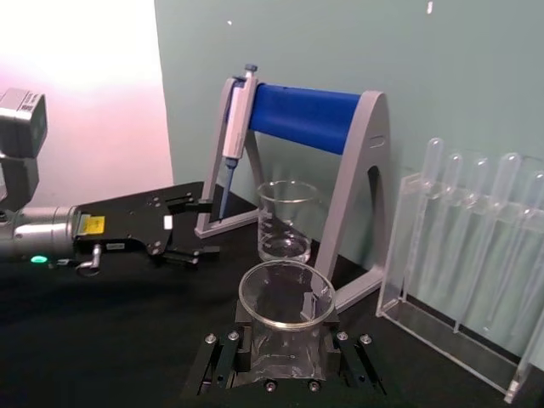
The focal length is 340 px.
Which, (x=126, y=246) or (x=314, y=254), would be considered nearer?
(x=126, y=246)

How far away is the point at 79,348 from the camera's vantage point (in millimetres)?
368

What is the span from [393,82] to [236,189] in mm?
453

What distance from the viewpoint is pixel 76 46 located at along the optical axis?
84.6cm

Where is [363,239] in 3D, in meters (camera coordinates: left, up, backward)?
(-0.145, -0.055, -0.520)

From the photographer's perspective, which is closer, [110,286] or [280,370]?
[280,370]

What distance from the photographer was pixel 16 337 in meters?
0.381

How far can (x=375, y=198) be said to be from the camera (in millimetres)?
422

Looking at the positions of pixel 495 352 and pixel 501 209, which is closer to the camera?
pixel 501 209

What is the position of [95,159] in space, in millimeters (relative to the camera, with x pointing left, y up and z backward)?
(505, 130, -965)

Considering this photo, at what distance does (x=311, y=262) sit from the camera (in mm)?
545

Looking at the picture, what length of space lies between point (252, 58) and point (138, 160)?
0.560 m

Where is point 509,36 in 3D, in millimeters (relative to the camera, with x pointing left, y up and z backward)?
(-227, 159, -314)

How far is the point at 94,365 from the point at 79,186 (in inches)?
29.70

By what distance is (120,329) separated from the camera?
0.394 metres

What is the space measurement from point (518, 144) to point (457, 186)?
0.072 metres

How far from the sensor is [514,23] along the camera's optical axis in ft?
1.013

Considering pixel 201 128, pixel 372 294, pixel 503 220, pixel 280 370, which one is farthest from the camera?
pixel 201 128

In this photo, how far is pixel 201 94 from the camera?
82.7 cm

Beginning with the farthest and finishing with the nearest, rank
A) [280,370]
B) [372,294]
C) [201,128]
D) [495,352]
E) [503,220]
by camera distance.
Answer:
[201,128], [372,294], [495,352], [503,220], [280,370]

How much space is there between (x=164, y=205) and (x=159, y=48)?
736 mm

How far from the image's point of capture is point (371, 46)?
0.432 metres

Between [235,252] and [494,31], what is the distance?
17.36 inches
